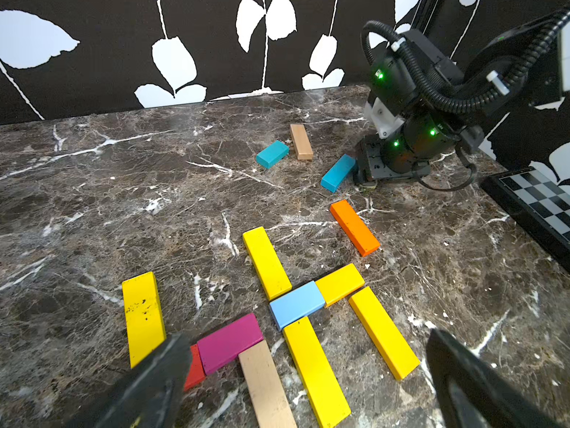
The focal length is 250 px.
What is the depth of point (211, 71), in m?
0.54
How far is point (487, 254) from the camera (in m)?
0.40
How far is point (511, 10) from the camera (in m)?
0.55
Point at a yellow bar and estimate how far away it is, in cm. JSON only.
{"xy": [326, 398], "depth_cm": 23.3}
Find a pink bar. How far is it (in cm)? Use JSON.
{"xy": [234, 339], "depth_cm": 25.0}
